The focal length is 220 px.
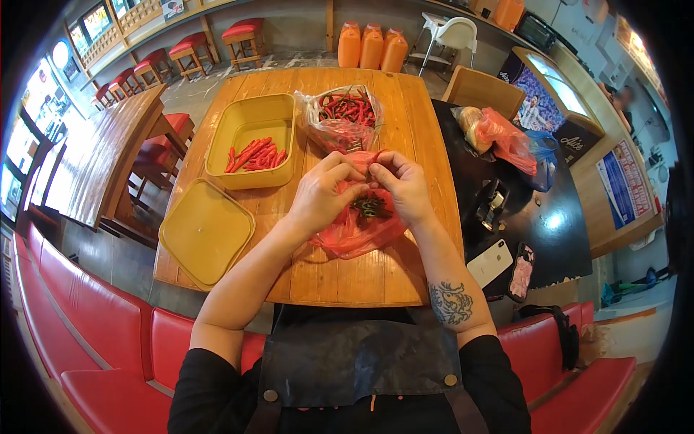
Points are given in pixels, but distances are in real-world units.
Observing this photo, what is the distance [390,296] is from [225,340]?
0.255 meters

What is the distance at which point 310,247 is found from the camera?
35.4cm

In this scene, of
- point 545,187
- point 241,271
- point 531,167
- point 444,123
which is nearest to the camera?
point 241,271

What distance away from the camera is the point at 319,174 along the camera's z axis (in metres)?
0.266

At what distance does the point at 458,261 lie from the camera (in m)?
0.282

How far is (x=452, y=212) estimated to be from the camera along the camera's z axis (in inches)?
15.34

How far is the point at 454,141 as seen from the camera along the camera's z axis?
587 millimetres

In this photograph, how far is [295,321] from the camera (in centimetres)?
45.7

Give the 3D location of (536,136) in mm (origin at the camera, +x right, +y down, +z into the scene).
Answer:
(509, -215, 395)

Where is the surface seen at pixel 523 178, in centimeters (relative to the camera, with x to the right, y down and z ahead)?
(54.8, -12.0, 51.3)

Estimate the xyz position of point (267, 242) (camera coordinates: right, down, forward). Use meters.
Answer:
(-0.101, 0.032, 0.278)

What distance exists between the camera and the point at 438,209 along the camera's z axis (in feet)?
1.289

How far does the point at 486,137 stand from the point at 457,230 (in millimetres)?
301

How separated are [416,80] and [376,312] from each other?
2.142 ft

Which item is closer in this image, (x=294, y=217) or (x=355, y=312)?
(x=294, y=217)

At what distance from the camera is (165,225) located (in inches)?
13.58

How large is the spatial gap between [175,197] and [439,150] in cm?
57.6

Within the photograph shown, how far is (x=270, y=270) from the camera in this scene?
0.277 metres

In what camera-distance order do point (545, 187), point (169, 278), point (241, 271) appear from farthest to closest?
point (545, 187), point (169, 278), point (241, 271)

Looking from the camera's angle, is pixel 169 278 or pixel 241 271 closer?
pixel 241 271

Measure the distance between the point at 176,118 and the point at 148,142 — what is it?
0.647 ft

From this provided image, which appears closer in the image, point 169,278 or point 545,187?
point 169,278

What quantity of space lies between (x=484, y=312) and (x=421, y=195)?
0.209 m
